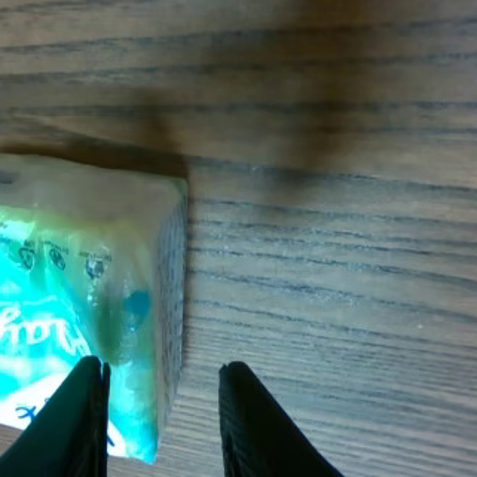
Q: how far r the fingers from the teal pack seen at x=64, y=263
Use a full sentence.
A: The straight-line distance between the gripper tips and the teal pack seen at x=64, y=263 is 1.3 inches.
